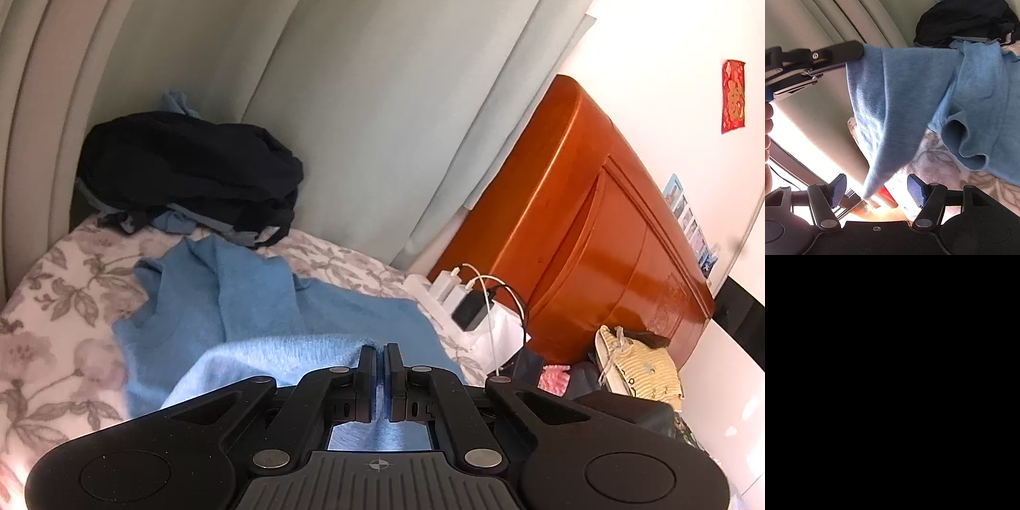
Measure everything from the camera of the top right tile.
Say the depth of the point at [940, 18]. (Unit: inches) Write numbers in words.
sixteen inches
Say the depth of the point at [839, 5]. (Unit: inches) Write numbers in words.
fourteen inches
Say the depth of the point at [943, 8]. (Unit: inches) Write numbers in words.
fifteen inches
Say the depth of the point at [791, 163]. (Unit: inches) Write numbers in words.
twenty-four inches
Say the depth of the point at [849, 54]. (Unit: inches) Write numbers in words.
four inches
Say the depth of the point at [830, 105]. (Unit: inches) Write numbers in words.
seventeen inches
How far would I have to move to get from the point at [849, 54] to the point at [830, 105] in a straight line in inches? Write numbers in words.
fourteen inches
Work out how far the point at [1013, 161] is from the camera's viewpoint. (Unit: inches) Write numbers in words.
six inches
